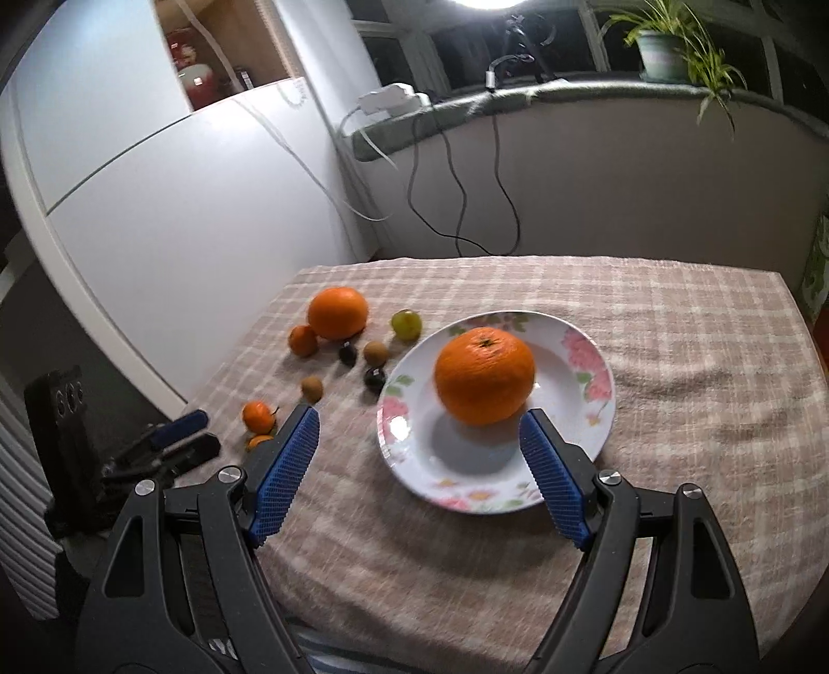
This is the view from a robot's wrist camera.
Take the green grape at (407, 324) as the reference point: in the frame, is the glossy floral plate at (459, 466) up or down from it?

Down

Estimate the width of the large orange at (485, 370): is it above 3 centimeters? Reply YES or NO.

YES

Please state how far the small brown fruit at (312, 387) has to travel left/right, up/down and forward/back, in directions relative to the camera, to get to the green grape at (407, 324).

Right by 10 centimeters; up by 7 centimeters; forward by 2 centimeters

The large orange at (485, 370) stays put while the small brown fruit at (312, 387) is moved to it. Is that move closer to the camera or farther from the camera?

Closer

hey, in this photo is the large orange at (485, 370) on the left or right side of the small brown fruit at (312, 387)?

Right

